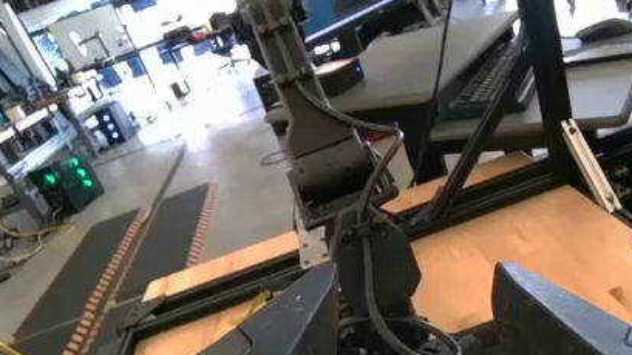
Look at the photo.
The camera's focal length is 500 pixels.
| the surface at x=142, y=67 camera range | 566.9 centimetres |
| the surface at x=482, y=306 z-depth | 58.7 centimetres |
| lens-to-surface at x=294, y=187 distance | 42.7 centimetres |
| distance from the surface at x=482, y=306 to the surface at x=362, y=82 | 72.3 centimetres |
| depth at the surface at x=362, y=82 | 119.4 centimetres |
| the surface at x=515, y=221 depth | 72.5 centimetres |
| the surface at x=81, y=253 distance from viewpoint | 375.9 centimetres |
